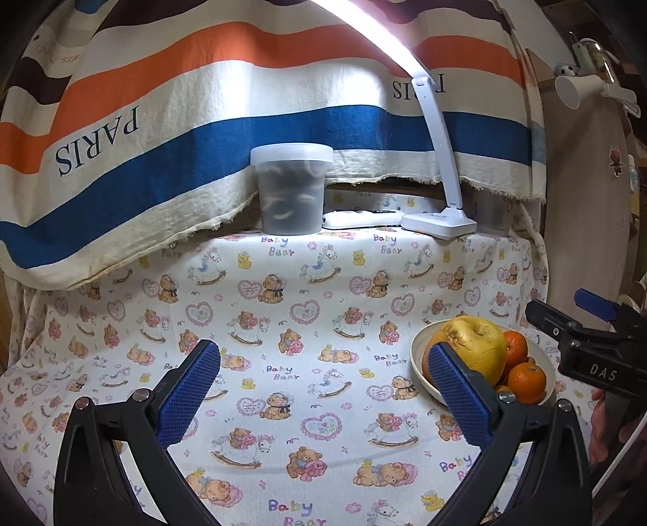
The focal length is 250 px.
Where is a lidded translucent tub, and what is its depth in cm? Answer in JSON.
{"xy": [292, 190], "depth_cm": 27.4}
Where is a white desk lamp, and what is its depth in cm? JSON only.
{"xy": [438, 222], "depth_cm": 30.2}
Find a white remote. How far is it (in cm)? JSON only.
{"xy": [359, 219], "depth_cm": 33.6}
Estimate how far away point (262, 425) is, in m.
0.188
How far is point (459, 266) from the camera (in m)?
0.326
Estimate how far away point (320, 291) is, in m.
0.297
